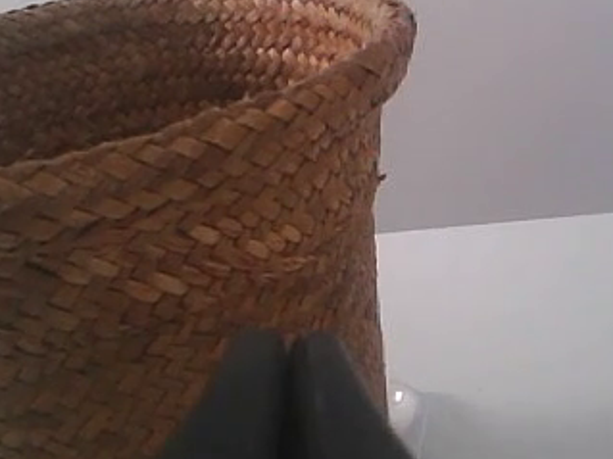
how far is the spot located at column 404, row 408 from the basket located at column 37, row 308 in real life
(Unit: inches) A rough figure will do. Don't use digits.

Twelve inches.

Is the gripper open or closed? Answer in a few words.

It looks closed

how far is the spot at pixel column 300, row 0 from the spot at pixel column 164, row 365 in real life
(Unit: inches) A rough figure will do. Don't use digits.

Eight inches.

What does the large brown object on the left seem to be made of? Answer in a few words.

Woven straw or similar plant fibre

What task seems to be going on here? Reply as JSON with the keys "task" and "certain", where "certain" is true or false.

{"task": "moving near or reaching toward a woven basket", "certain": false}

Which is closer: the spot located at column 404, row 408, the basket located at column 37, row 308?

The basket.

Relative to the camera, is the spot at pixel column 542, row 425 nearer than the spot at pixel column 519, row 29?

Yep.

